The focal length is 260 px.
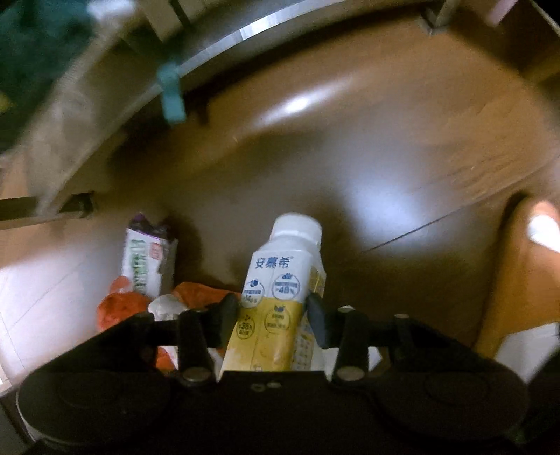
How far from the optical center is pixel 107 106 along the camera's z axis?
0.583 ft

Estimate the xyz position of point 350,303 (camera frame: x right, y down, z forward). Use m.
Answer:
(0.084, 0.073, 0.275)

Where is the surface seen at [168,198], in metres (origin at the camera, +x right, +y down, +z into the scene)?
(-0.137, -0.050, 0.312)

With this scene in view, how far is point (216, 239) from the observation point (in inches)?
11.93

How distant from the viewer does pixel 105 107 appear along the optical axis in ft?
0.580

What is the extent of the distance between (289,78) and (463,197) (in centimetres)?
23.3

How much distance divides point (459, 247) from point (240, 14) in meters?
0.310

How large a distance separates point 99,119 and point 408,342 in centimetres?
27.8

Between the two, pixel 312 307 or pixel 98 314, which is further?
pixel 98 314

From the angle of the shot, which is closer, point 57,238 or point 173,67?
point 173,67

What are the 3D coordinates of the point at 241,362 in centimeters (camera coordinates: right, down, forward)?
(-1.6, 6.0, 11.5)

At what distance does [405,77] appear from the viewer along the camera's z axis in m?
0.224

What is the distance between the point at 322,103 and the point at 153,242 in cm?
24.4

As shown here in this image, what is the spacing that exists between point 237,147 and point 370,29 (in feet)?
0.732

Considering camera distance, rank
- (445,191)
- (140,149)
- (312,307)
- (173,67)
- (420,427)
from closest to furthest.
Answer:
(420,427) → (312,307) → (173,67) → (445,191) → (140,149)

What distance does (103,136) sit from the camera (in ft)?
0.654

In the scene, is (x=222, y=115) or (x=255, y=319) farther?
(x=222, y=115)

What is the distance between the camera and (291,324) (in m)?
0.117

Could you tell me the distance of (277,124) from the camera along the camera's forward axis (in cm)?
26.7

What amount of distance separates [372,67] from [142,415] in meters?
0.326

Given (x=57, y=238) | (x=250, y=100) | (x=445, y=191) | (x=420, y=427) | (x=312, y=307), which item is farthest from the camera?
(x=57, y=238)

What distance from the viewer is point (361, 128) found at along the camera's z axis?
0.247 m

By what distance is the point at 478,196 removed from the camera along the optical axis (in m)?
0.222
